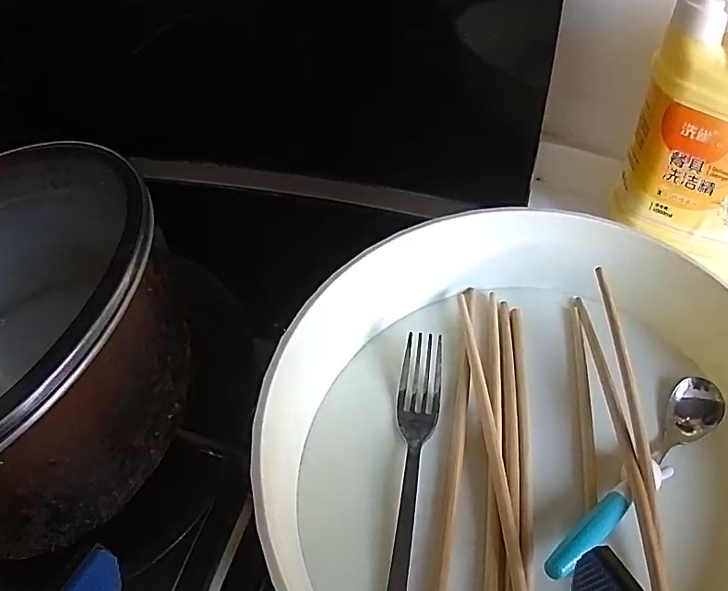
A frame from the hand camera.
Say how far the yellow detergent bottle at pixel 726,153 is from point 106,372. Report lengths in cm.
~36.4cm

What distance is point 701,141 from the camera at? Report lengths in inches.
~12.0in

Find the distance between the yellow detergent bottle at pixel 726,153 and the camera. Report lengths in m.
~0.303m

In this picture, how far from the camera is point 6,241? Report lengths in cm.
~26.9cm

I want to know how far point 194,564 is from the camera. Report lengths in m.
~0.255m

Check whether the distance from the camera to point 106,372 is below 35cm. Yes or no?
yes

